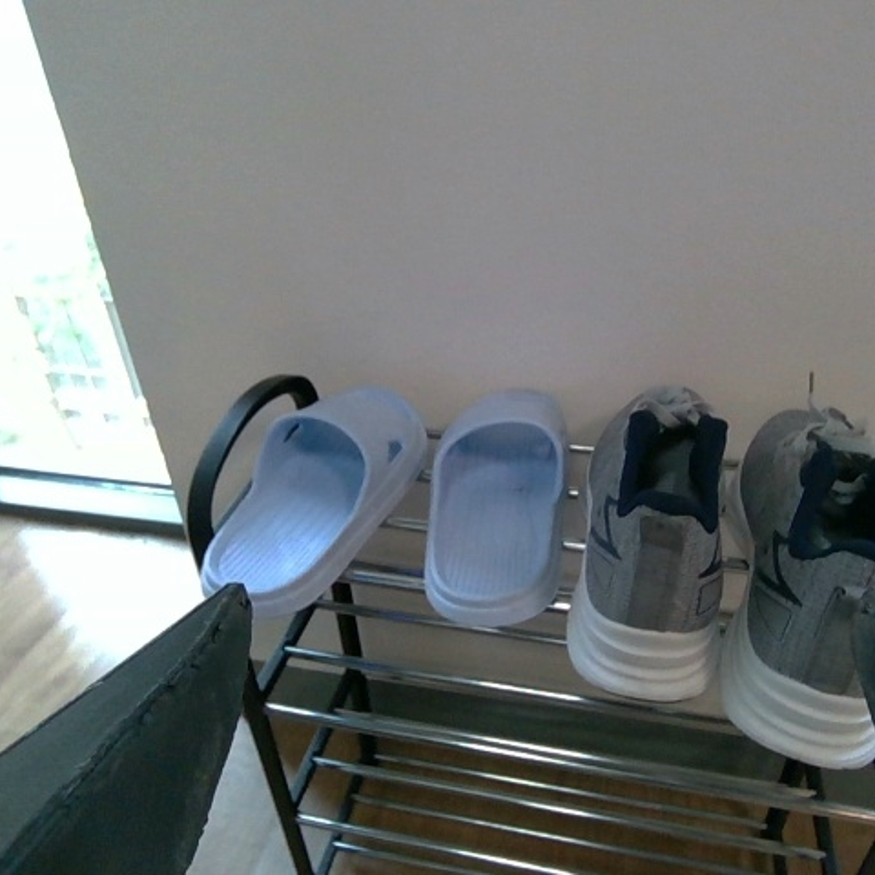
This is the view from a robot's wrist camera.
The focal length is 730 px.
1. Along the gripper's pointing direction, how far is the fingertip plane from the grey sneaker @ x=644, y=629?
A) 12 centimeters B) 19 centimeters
B) 19 centimeters
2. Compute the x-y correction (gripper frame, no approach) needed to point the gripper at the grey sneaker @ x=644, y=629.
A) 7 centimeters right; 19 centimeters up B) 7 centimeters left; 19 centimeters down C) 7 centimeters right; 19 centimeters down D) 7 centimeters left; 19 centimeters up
C) 7 centimeters right; 19 centimeters down
